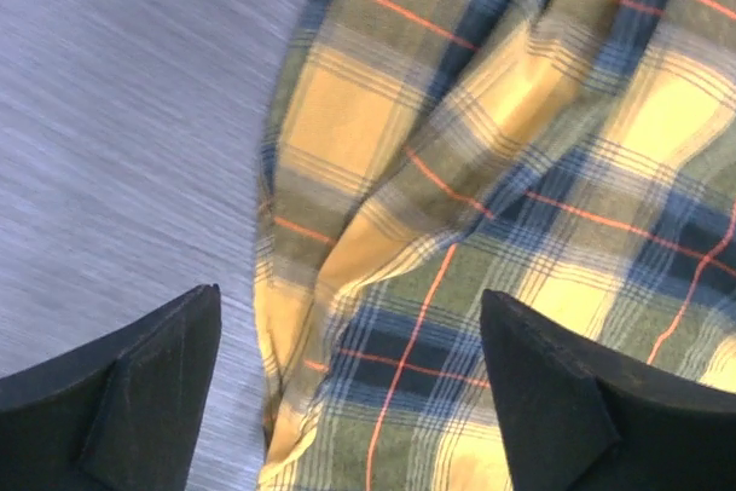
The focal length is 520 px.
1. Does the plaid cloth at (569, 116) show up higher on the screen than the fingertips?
Yes.
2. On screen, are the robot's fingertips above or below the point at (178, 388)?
Above.
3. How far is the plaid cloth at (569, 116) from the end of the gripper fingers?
Roughly 5.7in.
